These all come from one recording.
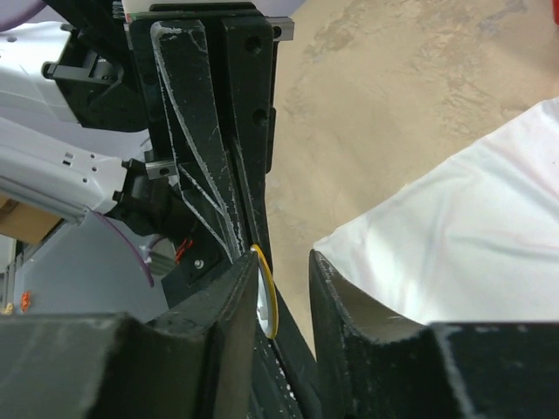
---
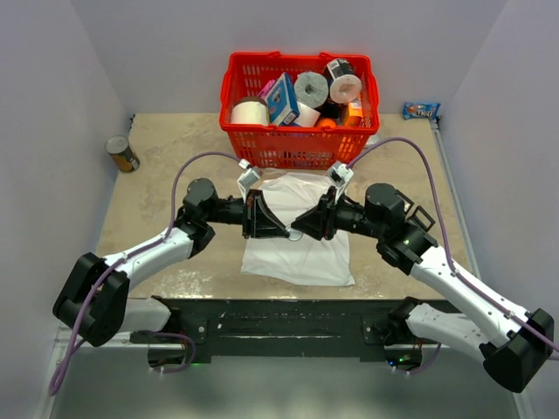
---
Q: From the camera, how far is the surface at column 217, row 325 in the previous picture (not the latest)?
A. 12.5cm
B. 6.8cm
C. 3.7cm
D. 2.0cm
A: B
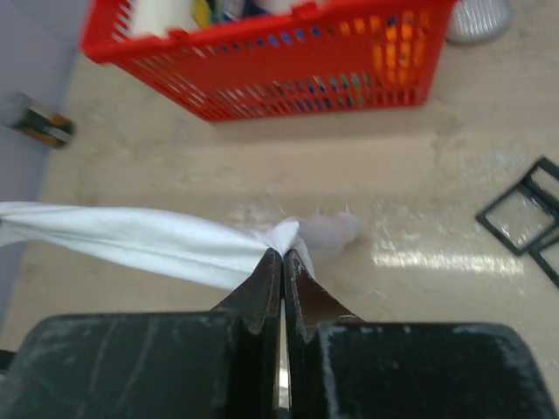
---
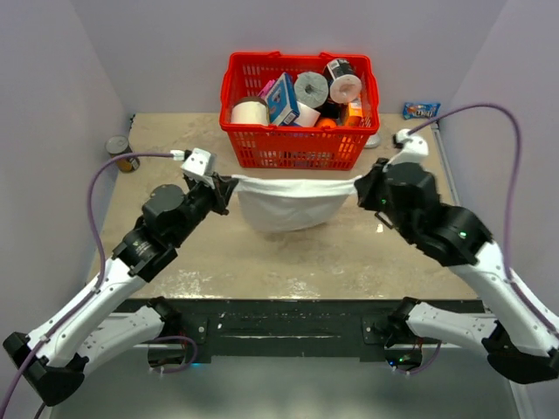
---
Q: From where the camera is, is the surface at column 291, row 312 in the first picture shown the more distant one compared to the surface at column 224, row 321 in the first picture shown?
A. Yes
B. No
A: A
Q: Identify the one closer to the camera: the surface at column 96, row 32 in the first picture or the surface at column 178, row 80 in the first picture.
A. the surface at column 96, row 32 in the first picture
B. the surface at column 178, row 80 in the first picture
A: B
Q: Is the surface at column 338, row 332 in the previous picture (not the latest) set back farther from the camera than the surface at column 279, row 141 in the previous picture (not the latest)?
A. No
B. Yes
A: A
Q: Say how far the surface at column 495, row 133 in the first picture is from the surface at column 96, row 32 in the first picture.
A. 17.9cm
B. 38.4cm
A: B
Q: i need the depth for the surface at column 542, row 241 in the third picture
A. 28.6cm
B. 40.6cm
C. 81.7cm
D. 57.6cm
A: B
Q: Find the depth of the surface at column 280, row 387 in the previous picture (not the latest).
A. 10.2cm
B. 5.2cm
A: A
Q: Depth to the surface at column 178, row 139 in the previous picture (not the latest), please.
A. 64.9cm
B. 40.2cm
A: A
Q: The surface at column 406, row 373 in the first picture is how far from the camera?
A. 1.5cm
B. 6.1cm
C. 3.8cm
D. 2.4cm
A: C
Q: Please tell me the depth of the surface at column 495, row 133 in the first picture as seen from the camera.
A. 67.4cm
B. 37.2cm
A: B
